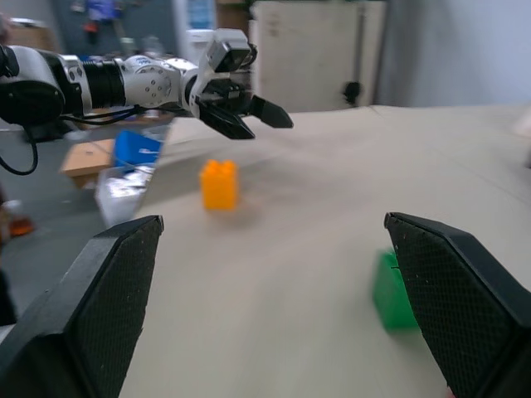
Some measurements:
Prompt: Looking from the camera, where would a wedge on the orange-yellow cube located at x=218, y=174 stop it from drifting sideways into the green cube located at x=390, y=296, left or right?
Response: right

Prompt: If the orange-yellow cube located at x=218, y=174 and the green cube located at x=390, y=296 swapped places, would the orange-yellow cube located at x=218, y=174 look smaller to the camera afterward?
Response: no

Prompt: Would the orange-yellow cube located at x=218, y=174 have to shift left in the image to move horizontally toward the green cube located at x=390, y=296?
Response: no

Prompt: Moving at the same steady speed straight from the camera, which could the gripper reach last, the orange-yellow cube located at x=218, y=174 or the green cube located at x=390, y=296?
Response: the orange-yellow cube

